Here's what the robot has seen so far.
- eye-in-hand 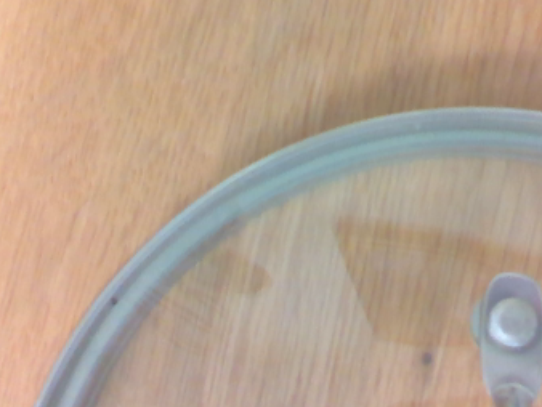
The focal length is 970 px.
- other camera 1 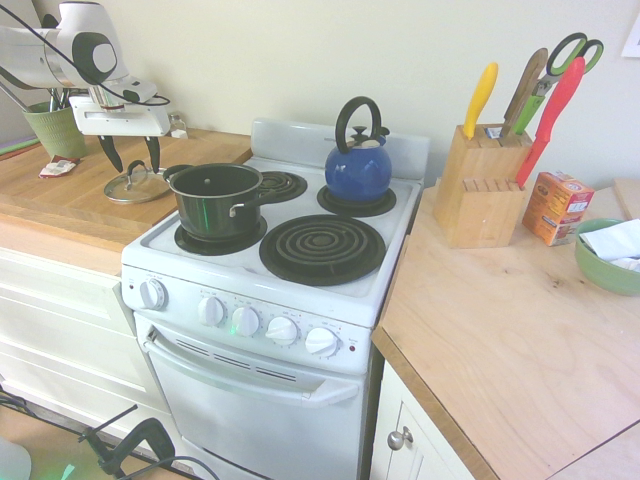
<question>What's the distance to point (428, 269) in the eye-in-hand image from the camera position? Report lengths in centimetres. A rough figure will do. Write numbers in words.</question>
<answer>Eighteen centimetres.</answer>
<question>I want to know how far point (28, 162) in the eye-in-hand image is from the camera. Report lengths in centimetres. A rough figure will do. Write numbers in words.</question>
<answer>Nineteen centimetres.</answer>
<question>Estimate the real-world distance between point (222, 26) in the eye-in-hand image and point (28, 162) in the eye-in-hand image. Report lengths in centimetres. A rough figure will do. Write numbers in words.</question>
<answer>Five centimetres.</answer>
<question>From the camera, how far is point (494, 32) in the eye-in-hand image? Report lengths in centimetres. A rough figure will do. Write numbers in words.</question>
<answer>Eighteen centimetres.</answer>
